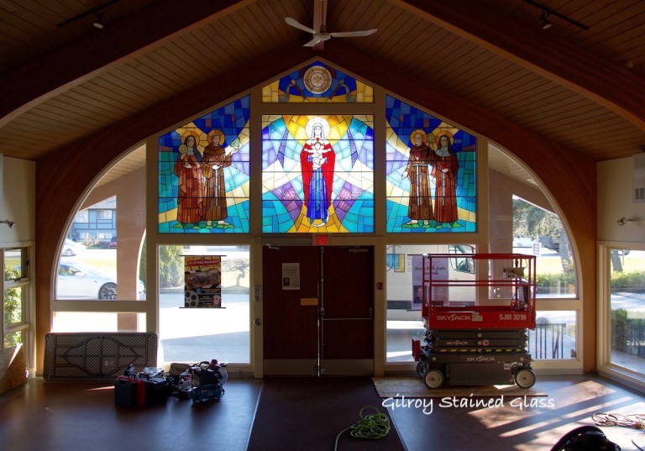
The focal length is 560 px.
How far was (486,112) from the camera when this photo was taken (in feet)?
27.7

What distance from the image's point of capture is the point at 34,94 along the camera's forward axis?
5973 millimetres

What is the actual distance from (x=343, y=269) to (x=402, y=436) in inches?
118

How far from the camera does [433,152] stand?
8516mm

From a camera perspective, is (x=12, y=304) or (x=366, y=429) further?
(x=12, y=304)

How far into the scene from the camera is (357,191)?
8.49 metres

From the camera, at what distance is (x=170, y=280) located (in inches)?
333

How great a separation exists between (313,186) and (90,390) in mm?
4265

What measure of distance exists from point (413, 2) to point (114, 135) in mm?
4765

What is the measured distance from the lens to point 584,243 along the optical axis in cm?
847

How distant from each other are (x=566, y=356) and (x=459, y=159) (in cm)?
337

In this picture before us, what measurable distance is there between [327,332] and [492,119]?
13.3 ft

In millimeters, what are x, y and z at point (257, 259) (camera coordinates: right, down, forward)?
(-972, 514, 8430)

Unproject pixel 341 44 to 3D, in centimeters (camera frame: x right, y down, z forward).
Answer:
(28, -270, 844)

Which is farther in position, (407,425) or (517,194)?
(517,194)

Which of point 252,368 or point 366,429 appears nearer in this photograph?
point 366,429

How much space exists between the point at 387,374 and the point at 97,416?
4055 millimetres

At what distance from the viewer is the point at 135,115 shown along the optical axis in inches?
329

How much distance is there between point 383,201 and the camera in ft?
27.8

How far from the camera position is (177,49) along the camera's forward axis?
7004 mm

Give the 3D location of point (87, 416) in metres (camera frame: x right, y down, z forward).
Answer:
(-2.80, 2.29, 6.74)
